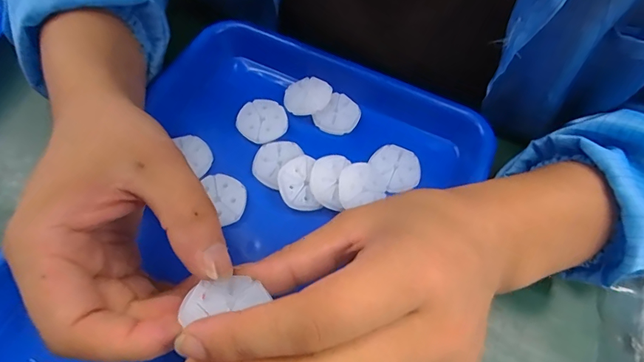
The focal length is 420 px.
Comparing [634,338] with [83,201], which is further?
[634,338]

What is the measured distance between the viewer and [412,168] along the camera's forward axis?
30.9cm

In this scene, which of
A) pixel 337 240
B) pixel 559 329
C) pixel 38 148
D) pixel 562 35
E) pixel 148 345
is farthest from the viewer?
pixel 38 148

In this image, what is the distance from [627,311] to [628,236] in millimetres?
84

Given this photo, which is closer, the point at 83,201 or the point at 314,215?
the point at 83,201

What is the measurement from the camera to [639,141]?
0.231 metres

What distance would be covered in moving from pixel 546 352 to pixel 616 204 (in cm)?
11.4

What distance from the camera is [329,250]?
0.623ft

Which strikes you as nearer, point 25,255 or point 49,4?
point 25,255

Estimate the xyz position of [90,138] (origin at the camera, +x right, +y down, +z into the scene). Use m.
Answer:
(-0.110, -0.020, 0.198)

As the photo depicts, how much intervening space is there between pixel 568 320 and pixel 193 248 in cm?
25.4

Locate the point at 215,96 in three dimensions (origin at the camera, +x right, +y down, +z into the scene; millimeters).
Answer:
(-91, -72, 353)

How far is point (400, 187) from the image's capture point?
0.993 feet

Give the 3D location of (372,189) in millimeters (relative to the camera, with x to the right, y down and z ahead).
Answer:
(35, 6, 289)

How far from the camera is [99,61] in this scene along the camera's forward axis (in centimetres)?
23.0

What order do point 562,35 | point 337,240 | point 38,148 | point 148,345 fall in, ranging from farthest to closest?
point 38,148, point 562,35, point 337,240, point 148,345

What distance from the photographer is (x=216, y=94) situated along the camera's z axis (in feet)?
1.158

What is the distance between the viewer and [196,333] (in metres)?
0.147

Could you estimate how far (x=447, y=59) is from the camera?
0.305 meters

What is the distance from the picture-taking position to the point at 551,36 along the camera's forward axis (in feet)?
0.787

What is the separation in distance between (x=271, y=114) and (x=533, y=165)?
190mm

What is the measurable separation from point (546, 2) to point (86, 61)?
25.0 cm

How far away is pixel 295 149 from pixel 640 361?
0.255m
